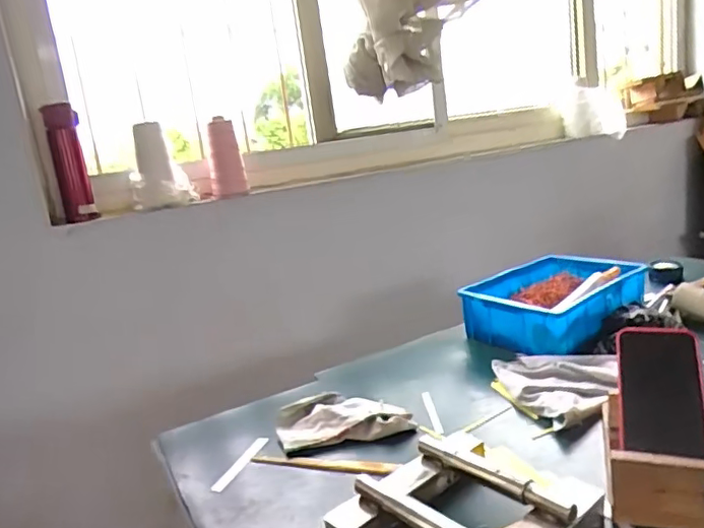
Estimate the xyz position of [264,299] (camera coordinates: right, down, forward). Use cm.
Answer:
(-21.5, 8.6, 142.9)

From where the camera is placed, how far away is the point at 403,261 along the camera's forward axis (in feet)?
4.595

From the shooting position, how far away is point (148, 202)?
1105mm

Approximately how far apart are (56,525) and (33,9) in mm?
1110

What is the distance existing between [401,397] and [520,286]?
334 mm

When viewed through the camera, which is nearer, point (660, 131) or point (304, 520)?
point (304, 520)

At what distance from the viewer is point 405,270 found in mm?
1407

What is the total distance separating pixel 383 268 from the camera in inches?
55.17

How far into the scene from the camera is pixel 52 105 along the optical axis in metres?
1.000

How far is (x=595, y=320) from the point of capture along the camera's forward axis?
0.893m

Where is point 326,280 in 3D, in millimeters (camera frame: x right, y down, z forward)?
(-61, 40, 1385)

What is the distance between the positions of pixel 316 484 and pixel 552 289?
22.21 inches

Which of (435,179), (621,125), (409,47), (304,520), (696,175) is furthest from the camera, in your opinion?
(696,175)

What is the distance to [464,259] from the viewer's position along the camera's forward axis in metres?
1.404

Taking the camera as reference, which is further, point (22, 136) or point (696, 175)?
point (696, 175)

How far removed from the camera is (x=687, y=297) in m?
0.943

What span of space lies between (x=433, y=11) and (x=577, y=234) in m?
0.661

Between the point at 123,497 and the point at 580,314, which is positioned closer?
the point at 580,314

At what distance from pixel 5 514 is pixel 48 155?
0.864 metres

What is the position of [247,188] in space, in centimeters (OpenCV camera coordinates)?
(-21.7, -15.7, 120.4)

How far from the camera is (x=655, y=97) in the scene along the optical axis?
71.49 inches

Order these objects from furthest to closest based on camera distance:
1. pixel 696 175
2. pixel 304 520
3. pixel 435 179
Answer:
pixel 696 175, pixel 435 179, pixel 304 520

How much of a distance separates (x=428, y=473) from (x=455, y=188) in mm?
834
